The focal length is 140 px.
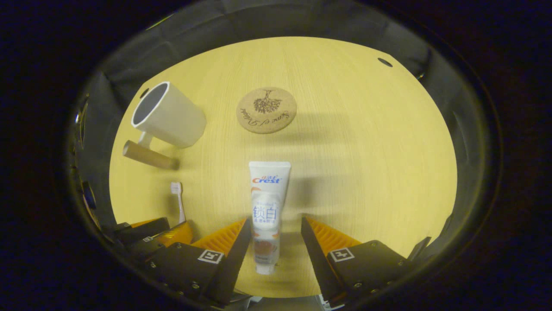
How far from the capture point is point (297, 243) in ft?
0.531

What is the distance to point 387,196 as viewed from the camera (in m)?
0.152

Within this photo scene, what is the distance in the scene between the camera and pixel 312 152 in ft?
0.595

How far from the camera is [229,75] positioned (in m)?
0.237

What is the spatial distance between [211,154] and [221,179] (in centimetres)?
4.7

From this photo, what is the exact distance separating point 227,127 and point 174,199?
166mm

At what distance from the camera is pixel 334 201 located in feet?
0.542

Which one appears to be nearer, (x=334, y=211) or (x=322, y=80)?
(x=334, y=211)

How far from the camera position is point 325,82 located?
20.2cm

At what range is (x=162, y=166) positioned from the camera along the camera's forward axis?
6.81 inches

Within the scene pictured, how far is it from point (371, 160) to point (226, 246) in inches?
8.26

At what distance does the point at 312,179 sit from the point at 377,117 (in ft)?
0.558

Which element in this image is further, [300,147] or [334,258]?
[300,147]

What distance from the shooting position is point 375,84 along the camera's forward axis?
0.188 m

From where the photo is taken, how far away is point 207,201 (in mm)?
189

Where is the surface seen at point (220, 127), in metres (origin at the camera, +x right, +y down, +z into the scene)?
(-0.083, -0.075, 0.209)

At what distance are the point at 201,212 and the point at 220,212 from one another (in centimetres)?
3.5

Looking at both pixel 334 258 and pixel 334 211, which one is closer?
pixel 334 258

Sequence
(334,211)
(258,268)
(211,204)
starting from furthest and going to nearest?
(211,204) → (334,211) → (258,268)

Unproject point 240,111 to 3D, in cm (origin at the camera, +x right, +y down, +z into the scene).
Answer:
(-5.0, -10.4, 20.6)

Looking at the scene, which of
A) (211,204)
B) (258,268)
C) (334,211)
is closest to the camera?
(258,268)

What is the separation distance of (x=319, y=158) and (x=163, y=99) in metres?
0.208

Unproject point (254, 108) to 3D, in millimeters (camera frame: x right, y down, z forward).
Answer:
(-27, -108, 204)
